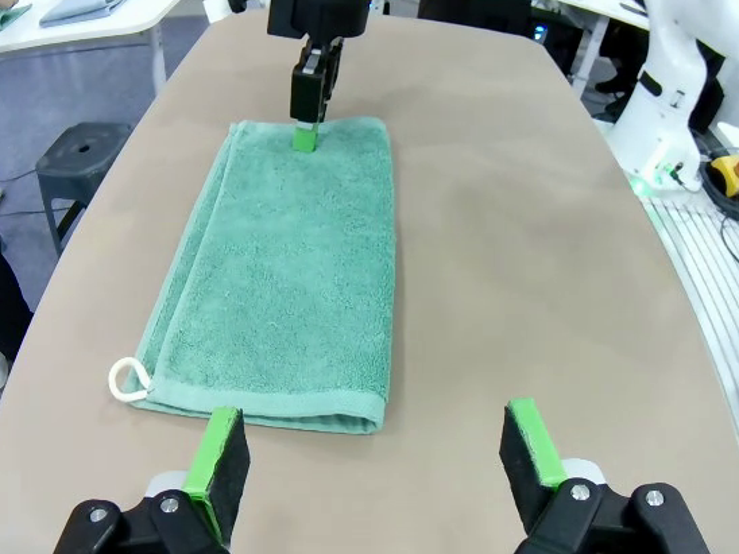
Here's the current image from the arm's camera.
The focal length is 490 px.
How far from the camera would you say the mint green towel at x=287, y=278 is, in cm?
39cm from the camera.
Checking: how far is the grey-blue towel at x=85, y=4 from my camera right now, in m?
Somewhere near 0.76m.
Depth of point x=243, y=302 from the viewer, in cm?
Around 37cm.
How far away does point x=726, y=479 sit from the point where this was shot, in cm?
I'd say 30cm.
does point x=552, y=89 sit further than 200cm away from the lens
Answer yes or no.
No
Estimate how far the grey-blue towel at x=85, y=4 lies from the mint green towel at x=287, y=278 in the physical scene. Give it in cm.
About 83cm apart.
